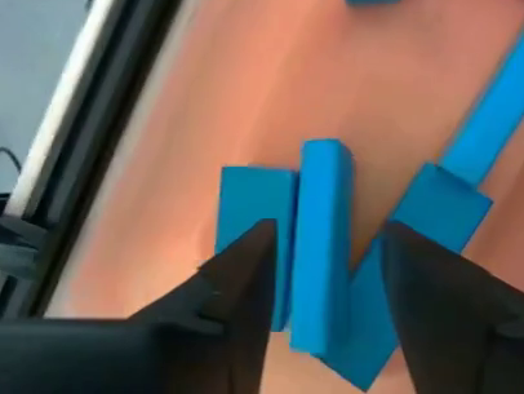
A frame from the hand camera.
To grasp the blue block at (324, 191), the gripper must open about 0.8 in.
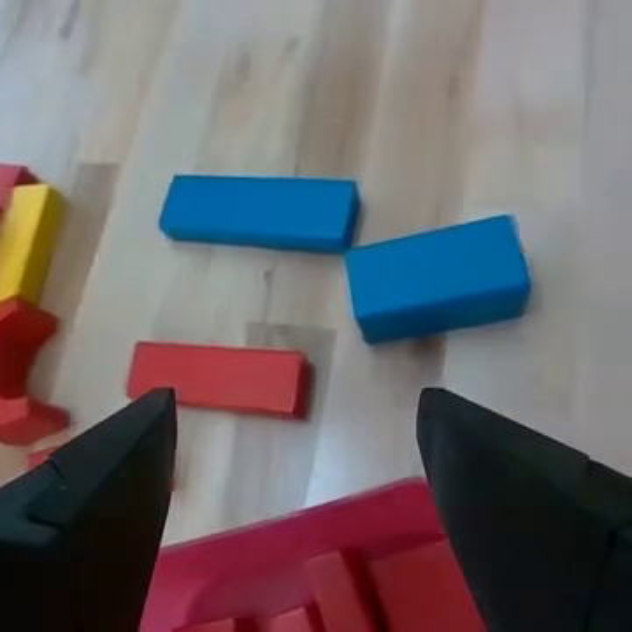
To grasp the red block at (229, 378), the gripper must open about 1.0 in.
